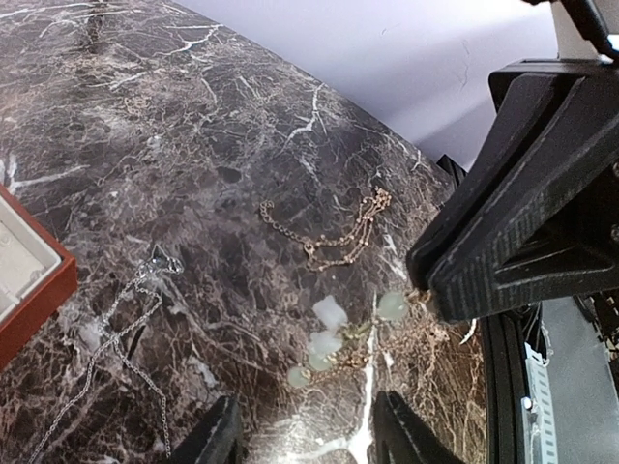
Operator: How far back from the spot at 77,419 is the spot at 248,75 along the optical axis?
A. 152 millimetres B. 238 millimetres C. 373 millimetres
Robot: B. 238 millimetres
Operator: Assess if the spot at 73,261 is at a larger distance from the camera than the spot at 487,37.
A. No B. Yes
Robot: A. No
Operator: How much distance separates the camera from the spot at 406,72?
A. 925 millimetres B. 458 millimetres
Robot: B. 458 millimetres
Operator: Would you say the spot at 443,145 sits under 1000 millimetres away from the camera?
A. No B. Yes
Robot: B. Yes
Operator: Find the distance between the spot at 443,145 and the spot at 77,419.
A. 278 millimetres B. 574 millimetres
Robot: B. 574 millimetres
Operator: distance from camera to the spot at 23,278?
A. 58 millimetres B. 99 millimetres
Robot: B. 99 millimetres
